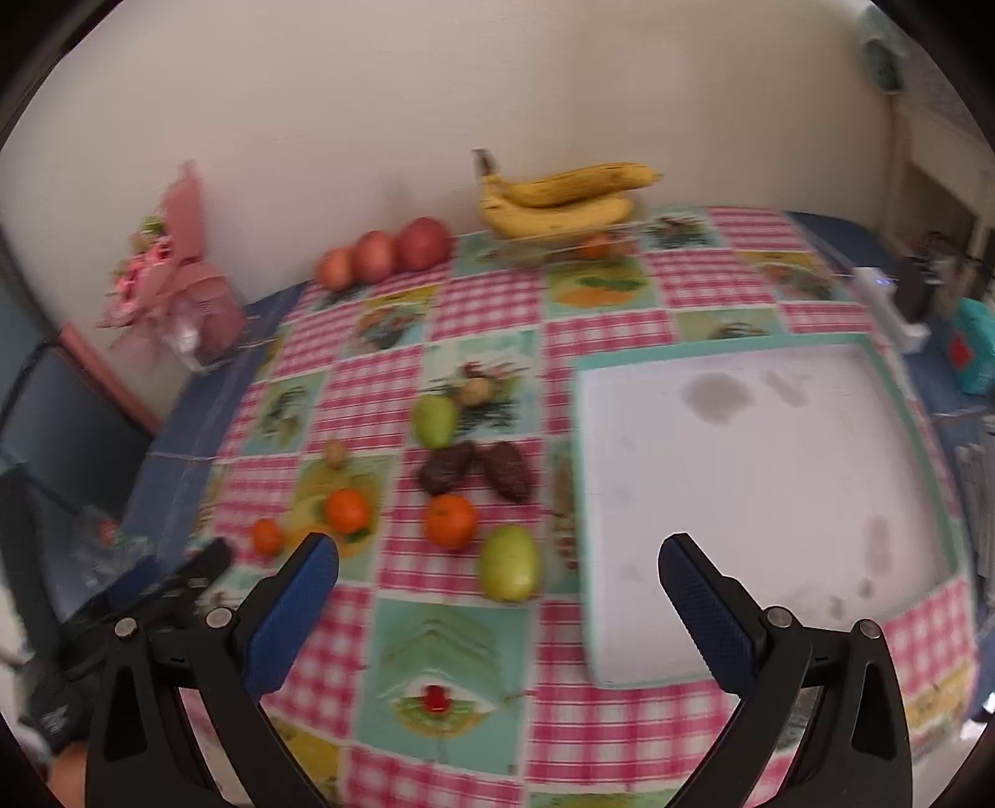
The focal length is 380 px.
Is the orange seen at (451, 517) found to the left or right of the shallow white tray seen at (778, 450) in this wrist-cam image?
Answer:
left
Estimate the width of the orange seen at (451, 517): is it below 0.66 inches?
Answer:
no
